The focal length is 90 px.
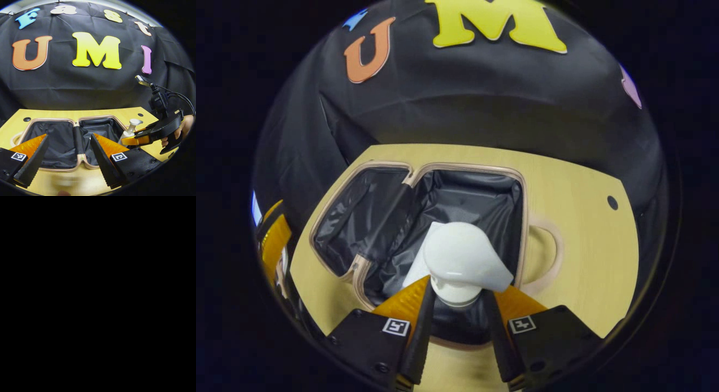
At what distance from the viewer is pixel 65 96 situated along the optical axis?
0.517 m

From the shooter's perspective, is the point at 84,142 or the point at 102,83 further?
the point at 102,83

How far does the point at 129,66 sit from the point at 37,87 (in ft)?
2.145

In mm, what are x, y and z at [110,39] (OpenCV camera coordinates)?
(128, -456, 470)

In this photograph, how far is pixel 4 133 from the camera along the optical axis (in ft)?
0.626

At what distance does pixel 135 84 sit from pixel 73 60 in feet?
1.668

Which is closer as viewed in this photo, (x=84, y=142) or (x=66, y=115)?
(x=84, y=142)

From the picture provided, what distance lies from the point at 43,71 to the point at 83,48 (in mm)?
296

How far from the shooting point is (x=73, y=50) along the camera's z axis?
1.423 ft

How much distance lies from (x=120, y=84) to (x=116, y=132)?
14.46 inches

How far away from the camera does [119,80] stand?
23.20 inches

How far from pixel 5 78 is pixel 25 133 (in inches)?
18.30

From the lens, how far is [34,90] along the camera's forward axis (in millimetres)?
429

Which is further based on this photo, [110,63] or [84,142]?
[110,63]

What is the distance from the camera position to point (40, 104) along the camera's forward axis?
0.481m

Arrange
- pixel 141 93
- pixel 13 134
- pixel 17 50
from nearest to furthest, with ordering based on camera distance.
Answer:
pixel 13 134 < pixel 17 50 < pixel 141 93

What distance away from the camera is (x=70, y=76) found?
480mm

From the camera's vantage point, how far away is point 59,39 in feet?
1.253

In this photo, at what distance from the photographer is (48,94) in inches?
18.68

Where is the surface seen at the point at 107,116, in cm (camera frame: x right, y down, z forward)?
(5.3, 11.1, 44.7)

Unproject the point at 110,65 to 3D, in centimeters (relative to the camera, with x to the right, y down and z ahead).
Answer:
(9.1, -23.9, 52.9)

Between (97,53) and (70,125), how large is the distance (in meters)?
0.489

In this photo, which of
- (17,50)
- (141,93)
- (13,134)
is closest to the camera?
(13,134)
